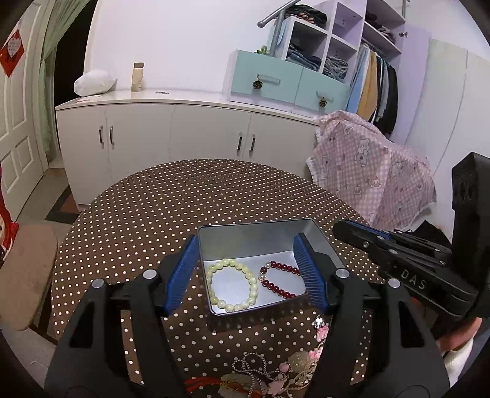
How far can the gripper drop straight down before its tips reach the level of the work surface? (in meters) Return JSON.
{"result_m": 0.102}
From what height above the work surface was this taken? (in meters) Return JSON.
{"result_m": 0.202}
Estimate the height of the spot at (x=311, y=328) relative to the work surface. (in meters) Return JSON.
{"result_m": 0.000}
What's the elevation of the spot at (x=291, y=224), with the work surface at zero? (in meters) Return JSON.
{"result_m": 0.058}
